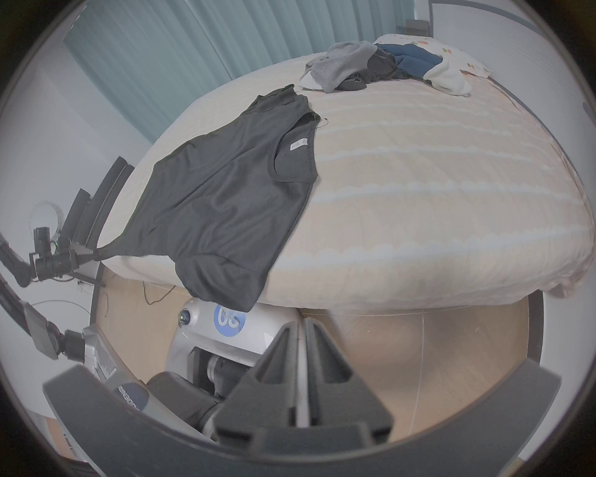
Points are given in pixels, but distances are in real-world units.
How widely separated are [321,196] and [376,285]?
0.403 ft

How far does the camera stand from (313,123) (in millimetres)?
270

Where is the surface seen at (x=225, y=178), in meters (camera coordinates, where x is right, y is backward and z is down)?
(-0.129, -0.265, -0.107)

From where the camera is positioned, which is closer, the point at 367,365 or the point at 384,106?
the point at 384,106

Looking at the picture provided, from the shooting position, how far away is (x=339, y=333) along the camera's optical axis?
487 millimetres

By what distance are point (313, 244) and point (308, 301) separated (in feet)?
0.249

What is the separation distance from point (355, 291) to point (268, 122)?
1.221 feet

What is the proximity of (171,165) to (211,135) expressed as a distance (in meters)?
0.157

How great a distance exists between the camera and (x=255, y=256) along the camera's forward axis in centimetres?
18.9

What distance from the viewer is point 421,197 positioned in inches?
6.17

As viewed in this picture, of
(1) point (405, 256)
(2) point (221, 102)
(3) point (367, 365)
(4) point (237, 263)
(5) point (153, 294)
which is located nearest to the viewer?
(1) point (405, 256)

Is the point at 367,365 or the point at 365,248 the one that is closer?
the point at 365,248

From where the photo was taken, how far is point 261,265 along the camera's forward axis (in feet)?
0.604

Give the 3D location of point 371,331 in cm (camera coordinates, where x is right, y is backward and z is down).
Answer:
(24.3, -45.8, 30.5)

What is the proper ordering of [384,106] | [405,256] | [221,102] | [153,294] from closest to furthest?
[405,256]
[384,106]
[221,102]
[153,294]

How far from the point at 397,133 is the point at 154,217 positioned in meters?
0.523

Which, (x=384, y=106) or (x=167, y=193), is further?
(x=167, y=193)

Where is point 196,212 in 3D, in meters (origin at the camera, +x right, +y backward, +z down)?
(-0.178, -0.254, -0.046)

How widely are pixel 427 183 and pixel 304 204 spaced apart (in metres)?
0.159

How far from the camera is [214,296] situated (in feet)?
0.679

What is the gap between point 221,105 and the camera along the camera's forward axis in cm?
54.9

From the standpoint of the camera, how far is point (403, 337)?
413 mm

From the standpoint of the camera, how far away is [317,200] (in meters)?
0.195
